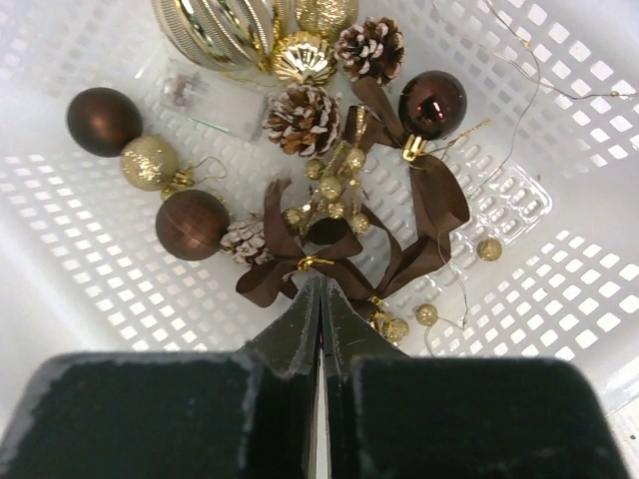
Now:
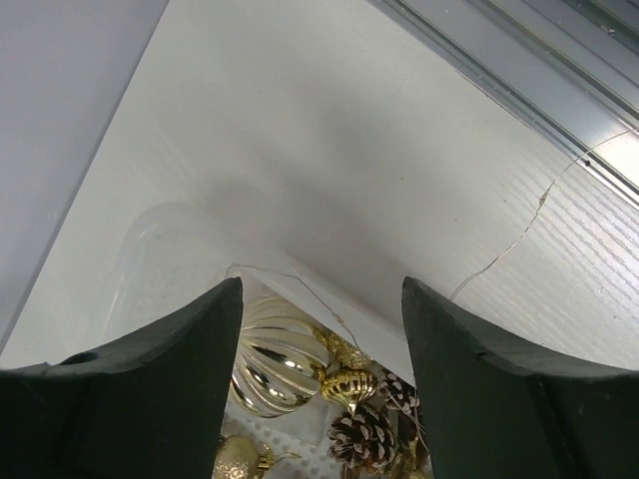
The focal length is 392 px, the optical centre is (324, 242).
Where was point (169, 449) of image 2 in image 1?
on the gripper
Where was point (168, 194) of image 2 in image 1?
out of view
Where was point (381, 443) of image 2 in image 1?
[327, 112]
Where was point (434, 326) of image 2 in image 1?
on the gripper
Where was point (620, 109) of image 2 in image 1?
out of view
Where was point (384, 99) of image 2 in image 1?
out of view
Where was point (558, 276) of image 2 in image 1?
out of view
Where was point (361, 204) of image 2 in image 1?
out of view
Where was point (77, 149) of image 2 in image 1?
out of view
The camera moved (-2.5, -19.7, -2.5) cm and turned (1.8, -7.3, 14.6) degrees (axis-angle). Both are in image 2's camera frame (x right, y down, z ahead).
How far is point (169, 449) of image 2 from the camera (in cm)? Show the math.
Match in image 1: it moves with the camera, so can't triangulate
Estimated depth: about 8.1 cm
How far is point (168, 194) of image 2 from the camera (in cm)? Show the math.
Match in image 1: out of view, so can't triangulate
Estimated depth: about 33.0 cm
